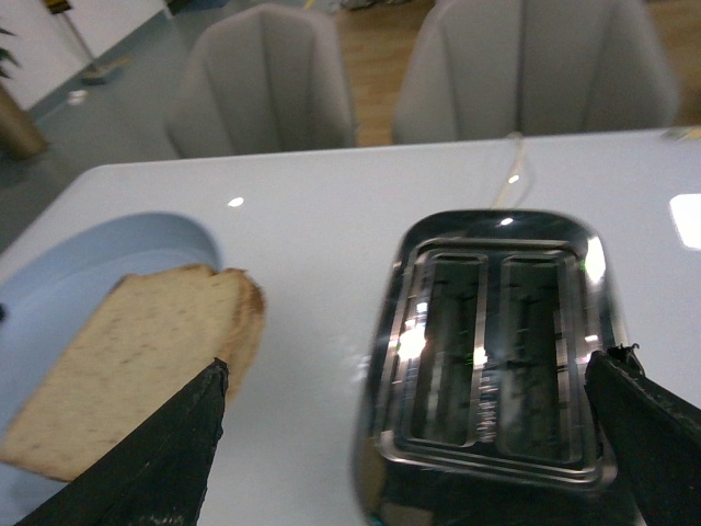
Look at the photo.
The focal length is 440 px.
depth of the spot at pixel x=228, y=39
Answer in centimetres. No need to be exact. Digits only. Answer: 94
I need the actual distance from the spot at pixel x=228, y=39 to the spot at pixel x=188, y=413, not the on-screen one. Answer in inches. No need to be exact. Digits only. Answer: 41
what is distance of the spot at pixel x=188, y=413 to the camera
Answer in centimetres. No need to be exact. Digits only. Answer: 8
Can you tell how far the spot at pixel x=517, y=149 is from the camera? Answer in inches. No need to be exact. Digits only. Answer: 27
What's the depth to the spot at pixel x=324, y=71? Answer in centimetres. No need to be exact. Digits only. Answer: 87
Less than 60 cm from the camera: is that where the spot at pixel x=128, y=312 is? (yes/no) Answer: yes
